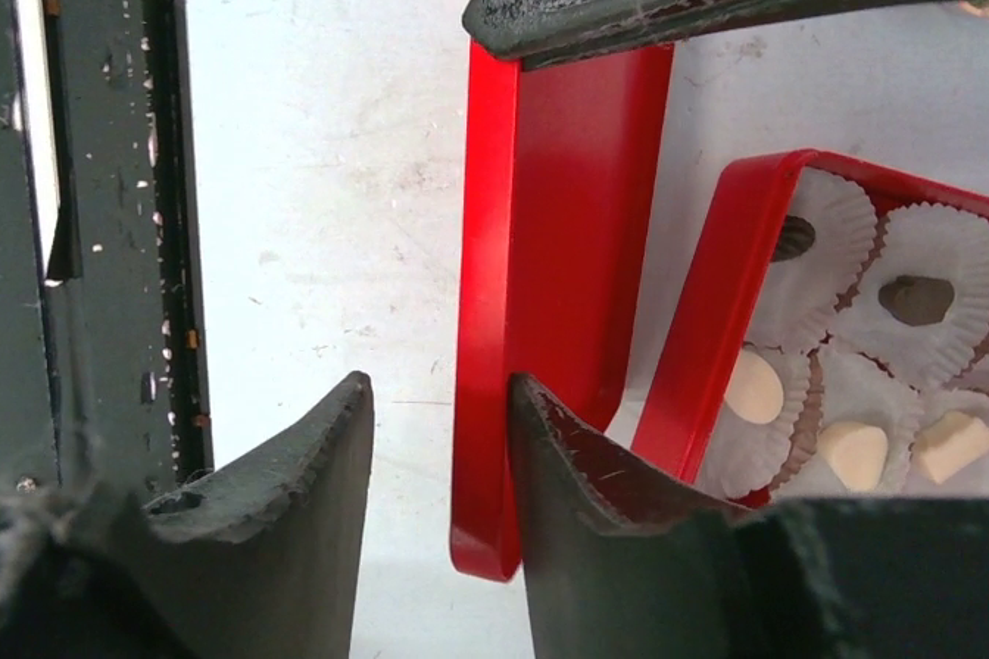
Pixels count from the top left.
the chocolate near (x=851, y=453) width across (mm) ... 32
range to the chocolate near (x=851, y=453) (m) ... 0.307
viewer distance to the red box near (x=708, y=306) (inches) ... 11.0
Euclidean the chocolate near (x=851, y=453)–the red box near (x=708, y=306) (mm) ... 113
